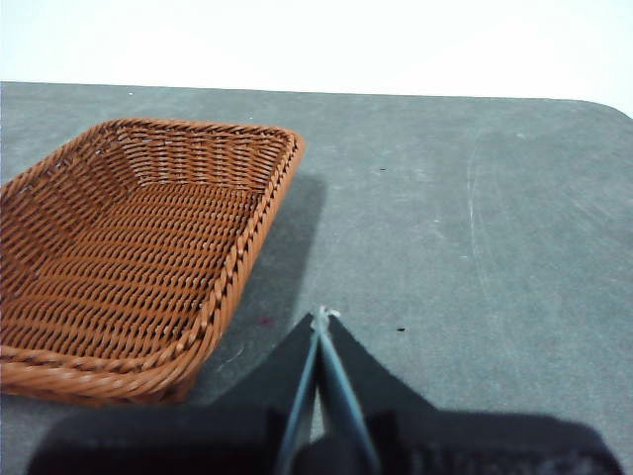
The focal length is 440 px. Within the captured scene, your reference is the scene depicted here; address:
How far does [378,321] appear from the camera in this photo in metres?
0.30

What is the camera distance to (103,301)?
11.71 inches

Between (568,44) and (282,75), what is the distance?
431 mm

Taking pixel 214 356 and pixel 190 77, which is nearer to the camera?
pixel 214 356

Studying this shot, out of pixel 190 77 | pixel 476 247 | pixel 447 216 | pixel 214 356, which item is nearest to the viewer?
pixel 214 356

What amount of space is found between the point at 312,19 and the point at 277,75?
0.325 ft

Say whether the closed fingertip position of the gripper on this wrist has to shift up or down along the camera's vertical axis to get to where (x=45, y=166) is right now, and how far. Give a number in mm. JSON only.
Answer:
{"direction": "up", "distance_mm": 78}

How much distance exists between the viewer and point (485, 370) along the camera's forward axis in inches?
10.69

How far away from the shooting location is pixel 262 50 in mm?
689

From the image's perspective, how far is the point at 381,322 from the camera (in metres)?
0.30

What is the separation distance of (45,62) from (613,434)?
851 mm

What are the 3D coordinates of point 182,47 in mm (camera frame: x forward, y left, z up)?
(691, 219, 290)

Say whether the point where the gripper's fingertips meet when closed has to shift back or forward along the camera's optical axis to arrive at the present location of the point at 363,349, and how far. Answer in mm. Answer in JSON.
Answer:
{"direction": "back", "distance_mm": 29}

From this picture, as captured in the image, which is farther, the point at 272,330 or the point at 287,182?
the point at 287,182

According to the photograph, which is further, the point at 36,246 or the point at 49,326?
the point at 36,246

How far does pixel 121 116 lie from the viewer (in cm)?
61.5

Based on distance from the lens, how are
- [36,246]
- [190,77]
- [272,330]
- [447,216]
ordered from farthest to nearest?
[190,77], [447,216], [36,246], [272,330]

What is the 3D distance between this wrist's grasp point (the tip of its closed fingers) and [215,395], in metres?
0.15

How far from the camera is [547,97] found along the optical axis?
0.71 m

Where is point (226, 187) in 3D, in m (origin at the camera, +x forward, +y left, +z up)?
(0.430, 0.095, 0.047)

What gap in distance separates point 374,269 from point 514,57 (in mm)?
507

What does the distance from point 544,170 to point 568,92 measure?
0.29 meters

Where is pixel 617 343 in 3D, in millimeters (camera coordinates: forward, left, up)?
(291, -190, -70)

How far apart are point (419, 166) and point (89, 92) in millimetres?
530

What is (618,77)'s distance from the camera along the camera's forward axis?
0.68 m

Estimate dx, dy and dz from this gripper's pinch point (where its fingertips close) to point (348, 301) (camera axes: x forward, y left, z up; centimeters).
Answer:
(18.7, -1.8, -2.1)

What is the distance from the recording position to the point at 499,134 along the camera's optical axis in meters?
0.59
